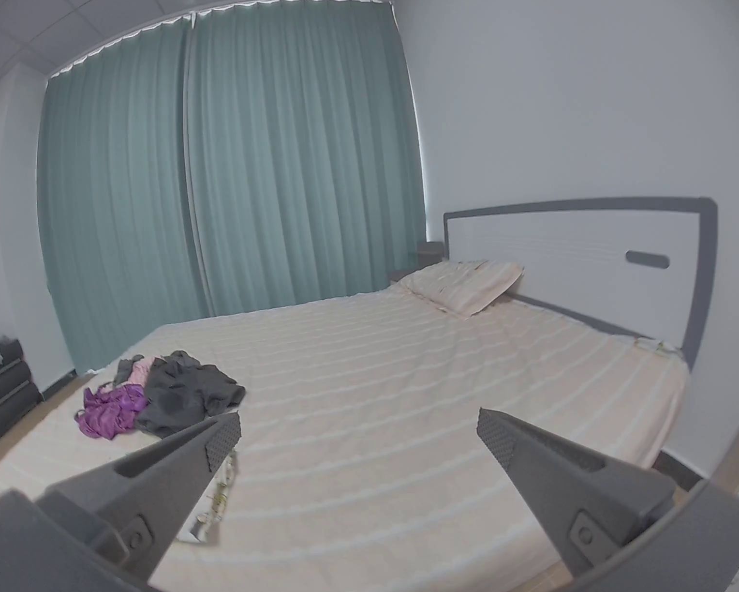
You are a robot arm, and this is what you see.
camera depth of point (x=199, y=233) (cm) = 147.6
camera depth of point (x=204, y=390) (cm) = 54.1
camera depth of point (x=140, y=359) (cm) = 60.9
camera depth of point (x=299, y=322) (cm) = 117.9
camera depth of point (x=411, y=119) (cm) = 173.3
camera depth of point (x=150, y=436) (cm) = 42.2
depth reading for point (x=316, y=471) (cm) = 38.4
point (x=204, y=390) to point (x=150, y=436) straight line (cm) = 18.4
